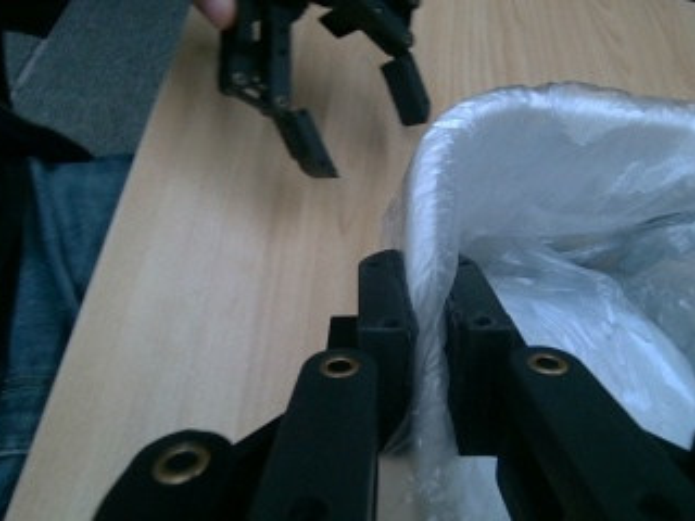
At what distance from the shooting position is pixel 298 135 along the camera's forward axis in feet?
0.80

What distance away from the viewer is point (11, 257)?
29.5cm

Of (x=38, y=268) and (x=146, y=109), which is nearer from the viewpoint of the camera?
(x=38, y=268)

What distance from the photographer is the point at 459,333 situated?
7.9 centimetres

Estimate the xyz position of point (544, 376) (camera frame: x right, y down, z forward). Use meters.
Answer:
(0.028, 0.017, 0.065)

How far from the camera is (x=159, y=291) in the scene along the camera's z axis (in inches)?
9.74

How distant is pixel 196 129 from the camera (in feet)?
0.98

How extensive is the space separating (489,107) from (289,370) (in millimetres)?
156

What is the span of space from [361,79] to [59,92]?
1049 mm

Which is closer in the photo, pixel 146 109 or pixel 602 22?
pixel 602 22

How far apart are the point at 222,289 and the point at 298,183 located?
8.1 centimetres

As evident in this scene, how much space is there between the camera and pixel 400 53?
270mm

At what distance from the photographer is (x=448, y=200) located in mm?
119

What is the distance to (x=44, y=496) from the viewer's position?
0.20 m

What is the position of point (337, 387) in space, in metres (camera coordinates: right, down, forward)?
(-0.001, 0.018, 0.066)

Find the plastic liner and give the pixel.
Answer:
[611,218]

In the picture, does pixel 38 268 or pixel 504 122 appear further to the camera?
pixel 38 268

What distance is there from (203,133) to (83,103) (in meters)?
0.99
